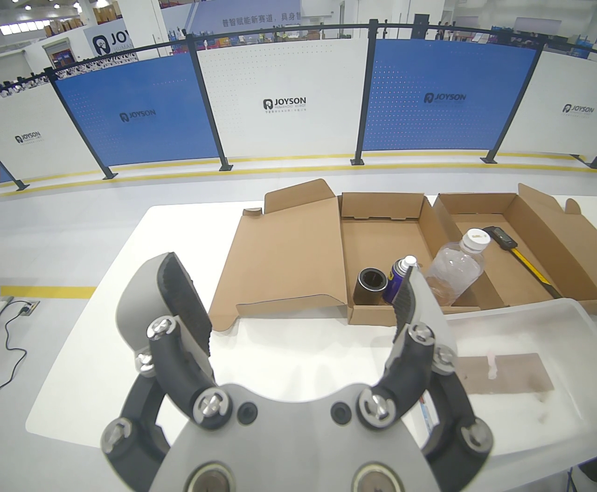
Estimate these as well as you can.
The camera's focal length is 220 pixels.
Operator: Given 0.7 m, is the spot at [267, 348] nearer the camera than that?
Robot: Yep
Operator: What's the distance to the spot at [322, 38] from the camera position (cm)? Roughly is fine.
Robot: 175 cm
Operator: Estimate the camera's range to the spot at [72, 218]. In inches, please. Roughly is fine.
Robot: 82 in
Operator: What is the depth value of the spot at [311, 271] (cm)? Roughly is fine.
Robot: 43 cm
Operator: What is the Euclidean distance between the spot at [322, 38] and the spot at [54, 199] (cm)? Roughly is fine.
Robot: 324 cm
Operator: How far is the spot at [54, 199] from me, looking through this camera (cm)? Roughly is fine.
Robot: 236 cm
